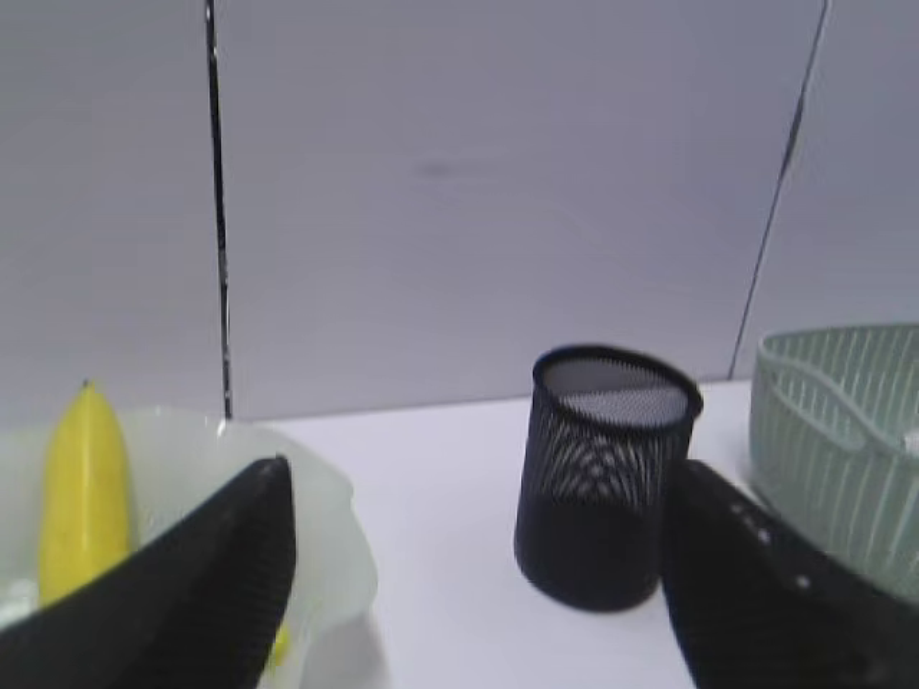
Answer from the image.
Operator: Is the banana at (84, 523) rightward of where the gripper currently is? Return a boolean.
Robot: False
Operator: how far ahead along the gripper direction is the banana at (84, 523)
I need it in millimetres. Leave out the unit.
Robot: 149
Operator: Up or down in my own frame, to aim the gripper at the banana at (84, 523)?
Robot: down
